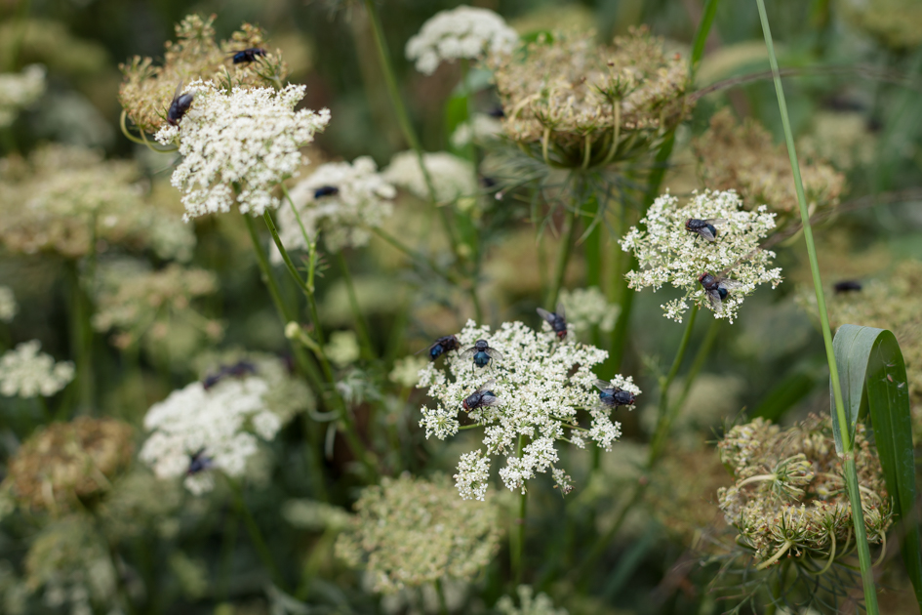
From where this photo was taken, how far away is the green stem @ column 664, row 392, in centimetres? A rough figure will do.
23
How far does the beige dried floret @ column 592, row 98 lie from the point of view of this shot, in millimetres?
212
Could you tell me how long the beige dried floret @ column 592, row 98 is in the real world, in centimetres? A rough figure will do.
5
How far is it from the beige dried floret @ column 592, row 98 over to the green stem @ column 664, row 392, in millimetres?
93
